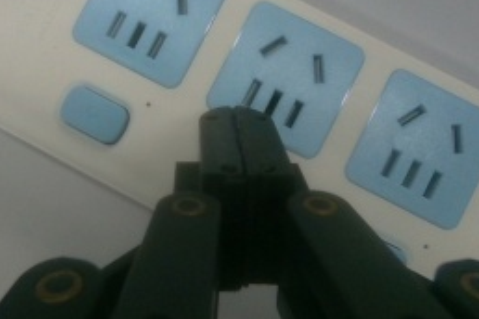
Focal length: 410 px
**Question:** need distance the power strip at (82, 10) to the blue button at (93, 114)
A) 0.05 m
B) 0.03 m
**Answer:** B) 0.03 m

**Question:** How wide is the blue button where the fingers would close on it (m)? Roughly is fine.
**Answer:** 0.01 m

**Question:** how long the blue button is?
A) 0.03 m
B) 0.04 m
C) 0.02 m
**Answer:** C) 0.02 m

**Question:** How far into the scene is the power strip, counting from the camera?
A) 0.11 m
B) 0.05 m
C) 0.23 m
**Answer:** A) 0.11 m

